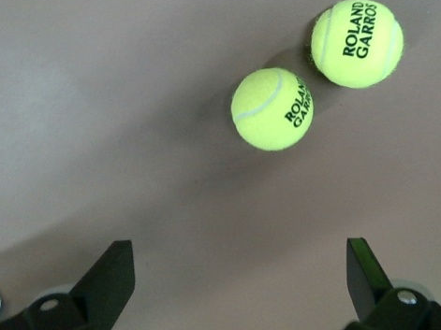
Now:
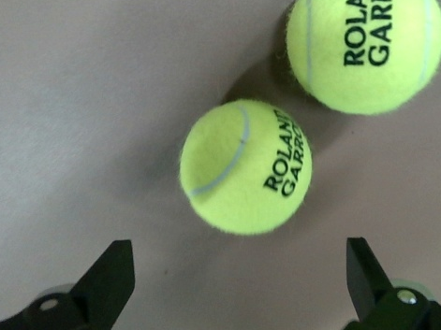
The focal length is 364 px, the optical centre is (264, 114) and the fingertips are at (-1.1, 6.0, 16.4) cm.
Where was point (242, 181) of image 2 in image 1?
[272, 112]
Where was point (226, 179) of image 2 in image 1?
[263, 109]
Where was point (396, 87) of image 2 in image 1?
[369, 72]
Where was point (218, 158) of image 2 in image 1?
[260, 97]
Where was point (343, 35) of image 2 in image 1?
[345, 38]
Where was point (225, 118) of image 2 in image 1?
[267, 75]
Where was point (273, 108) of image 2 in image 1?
[296, 76]
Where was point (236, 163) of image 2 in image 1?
[271, 101]
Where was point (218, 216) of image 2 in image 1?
[253, 132]
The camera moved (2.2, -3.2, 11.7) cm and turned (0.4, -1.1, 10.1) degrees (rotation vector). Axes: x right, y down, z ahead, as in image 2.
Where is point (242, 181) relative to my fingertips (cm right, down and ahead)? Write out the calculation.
In image 1: (272, 112)
Lens distortion: small
Without the rotation = (272, 112) rotated by (-0.4, 1.1, -10.1) degrees = (279, 113)
Shift in y = 113 − 181 = -68 px
Pixels from centre = 113 − 114 = -1 px
Depth = (focal length × move down − pixels from centre × move ahead) ÷ shift = (364 × (-3.2) − (-1) × 11.7) ÷ (-68) = (-1164.8 − (-11.7)) ÷ (-68) = -1153.1 ÷ (-68) = 17.0 cm
Right of the camera = (x − centre x) × depth ÷ focal length = (242 − 264) × 17.0 ÷ 364 = -1.0 cm
Down from the camera = (y − centre y) × depth ÷ focal length = (181 − 114) × 17.0 ÷ 364 = 3.1 cm
From the fingertips = (right, down, depth) − fingertips = (-1.0, 3.1, 17.0) − (-1.1, 6.0, 16.4) = (0.1, -2.9, 0.6) cm
Is that point where the fingertips would close? no
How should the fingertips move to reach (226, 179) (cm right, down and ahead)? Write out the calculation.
In image 1: (263, 109)
Lens distortion: small
Without the rotation = (263, 109) rotated by (-0.4, 1.1, -10.1) degrees = (269, 111)
Shift in y = 111 − 179 = -68 px
Pixels from centre = 111 − 114 = -3 px
Depth = (focal length × move down − pixels from centre × move ahead) ÷ shift = (364 × (-3.2) − (-3) × 11.7) ÷ (-68) = (-1164.8 − (-35.1)) ÷ (-68) = -1129.7 ÷ (-68) = 16.6 cm
Right of the camera = (x − centre x) × depth ÷ focal length = (226 − 264) × 16.6 ÷ 364 = -1.7 cm
Down from the camera = (y − centre y) × depth ÷ focal length = (179 − 114) × 16.6 ÷ 364 = 3.0 cm
From the fingertips = (right, down, depth) − fingertips = (-1.7, 3.0, 16.6) − (-1.1, 6.0, 16.4) = (-0.6, -3.0, 0.2) cm
Is that point where the fingertips would close? no
